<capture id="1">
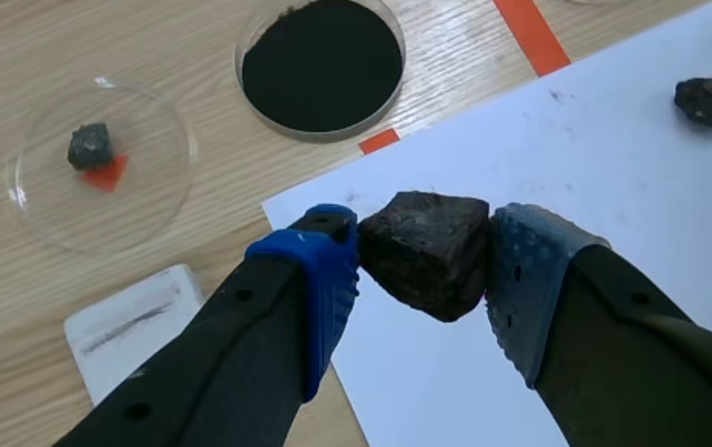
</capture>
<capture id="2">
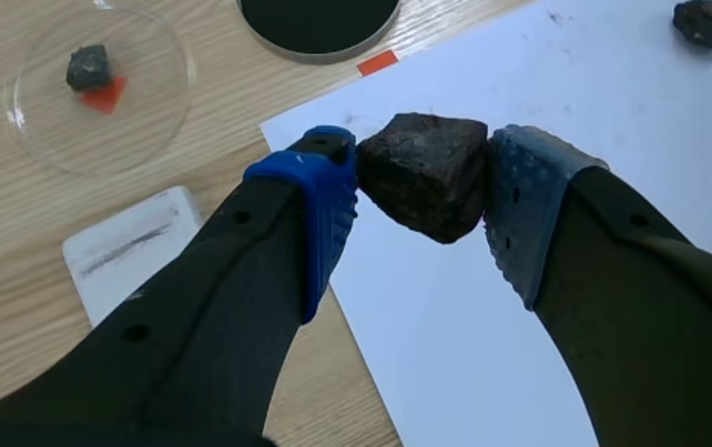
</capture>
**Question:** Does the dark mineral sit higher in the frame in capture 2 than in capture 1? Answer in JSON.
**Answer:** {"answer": "yes"}

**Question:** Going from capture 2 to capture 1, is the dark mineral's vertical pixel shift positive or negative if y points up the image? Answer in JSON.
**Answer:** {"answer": "negative"}

